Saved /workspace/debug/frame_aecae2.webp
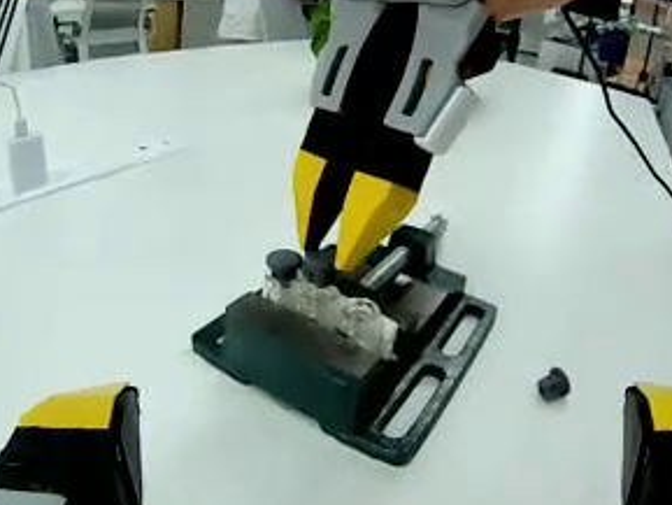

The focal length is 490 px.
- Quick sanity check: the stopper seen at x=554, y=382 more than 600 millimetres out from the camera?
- No
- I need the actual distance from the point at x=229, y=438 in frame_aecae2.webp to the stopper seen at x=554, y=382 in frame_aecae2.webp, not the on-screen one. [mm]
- I'd say 179 millimetres.
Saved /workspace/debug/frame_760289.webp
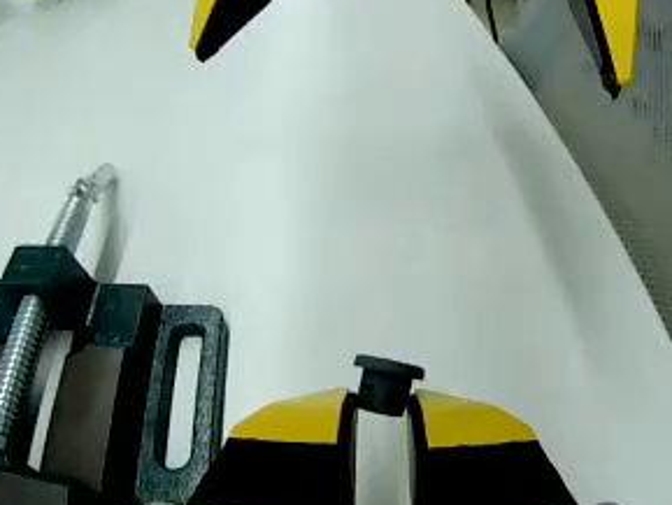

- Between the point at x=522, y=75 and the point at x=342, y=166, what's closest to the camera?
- The point at x=342, y=166.
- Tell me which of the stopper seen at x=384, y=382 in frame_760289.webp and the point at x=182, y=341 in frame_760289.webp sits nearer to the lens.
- The stopper seen at x=384, y=382 in frame_760289.webp is nearer the lens.
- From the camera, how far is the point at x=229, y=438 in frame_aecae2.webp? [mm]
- The camera is 225 millimetres from the point at x=229, y=438 in frame_aecae2.webp.
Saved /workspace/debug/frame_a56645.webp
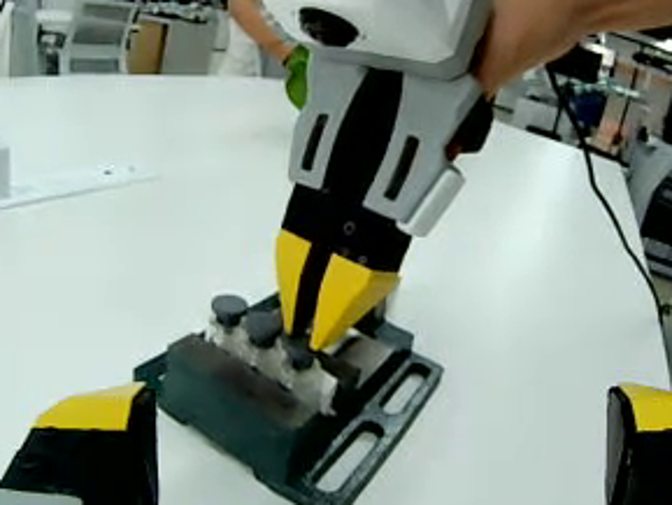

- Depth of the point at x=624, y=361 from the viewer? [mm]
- The point at x=624, y=361 sits about 384 millimetres away.
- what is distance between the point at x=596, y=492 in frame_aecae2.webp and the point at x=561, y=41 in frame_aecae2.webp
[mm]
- I'd say 5225 millimetres.
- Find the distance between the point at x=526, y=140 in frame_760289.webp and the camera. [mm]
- 278 millimetres.
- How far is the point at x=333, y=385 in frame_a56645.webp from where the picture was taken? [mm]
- It's roughly 239 millimetres from the lens.
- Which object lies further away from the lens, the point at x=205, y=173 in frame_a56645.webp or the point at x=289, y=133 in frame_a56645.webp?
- Looks like the point at x=289, y=133 in frame_a56645.webp.
